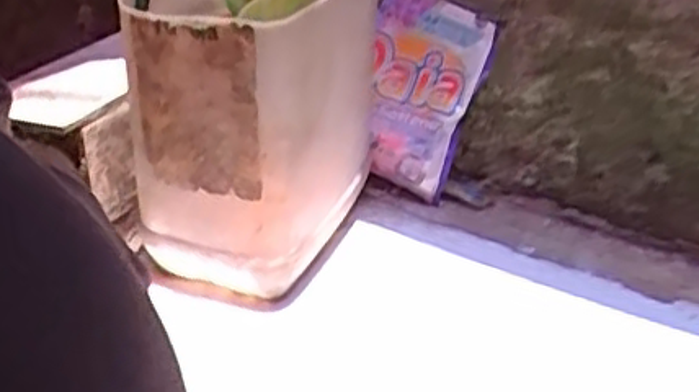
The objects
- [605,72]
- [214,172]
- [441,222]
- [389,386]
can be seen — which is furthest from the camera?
[389,386]

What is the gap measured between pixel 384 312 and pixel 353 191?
12.8cm

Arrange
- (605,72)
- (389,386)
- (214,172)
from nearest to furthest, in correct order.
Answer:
(214,172) < (605,72) < (389,386)

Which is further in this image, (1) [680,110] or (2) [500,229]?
(2) [500,229]

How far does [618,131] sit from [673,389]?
0.171 metres

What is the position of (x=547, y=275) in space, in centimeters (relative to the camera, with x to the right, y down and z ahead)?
(13.0, 5.2, 62.1)

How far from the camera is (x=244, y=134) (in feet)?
1.685

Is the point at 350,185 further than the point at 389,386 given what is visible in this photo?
No

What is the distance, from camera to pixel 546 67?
63.8cm

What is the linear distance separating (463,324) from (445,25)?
8.57 inches

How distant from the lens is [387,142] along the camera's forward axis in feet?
2.209

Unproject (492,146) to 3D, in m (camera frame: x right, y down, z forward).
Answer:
(0.103, -0.036, 0.677)

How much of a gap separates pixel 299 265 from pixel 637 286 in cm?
22.7

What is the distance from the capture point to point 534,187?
68.7cm

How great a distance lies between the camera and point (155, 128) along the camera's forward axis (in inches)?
20.28

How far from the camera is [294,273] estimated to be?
1.914ft

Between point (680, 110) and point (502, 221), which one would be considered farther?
point (502, 221)

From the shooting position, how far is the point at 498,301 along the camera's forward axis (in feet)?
2.124

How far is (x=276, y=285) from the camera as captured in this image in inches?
22.45

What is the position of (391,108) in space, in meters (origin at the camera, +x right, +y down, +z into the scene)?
(0.030, -0.062, 0.665)

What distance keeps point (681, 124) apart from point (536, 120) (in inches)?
3.61

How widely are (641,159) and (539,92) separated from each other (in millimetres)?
80

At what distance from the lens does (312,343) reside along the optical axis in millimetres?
786
